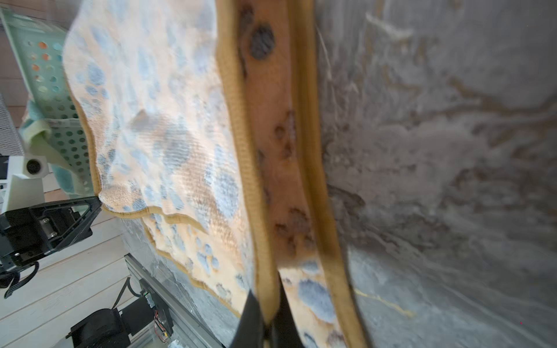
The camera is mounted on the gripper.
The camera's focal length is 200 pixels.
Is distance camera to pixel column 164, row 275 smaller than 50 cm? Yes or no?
yes
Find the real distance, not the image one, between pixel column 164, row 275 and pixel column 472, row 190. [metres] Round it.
That's roughly 0.44 m.
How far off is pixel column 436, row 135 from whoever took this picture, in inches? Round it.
Estimated at 3 in.
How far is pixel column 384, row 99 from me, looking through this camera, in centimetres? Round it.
Pixel column 384, row 99 sits about 7 cm away.
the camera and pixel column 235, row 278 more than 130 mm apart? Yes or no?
yes
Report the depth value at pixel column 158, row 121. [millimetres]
About 128 mm from the camera.
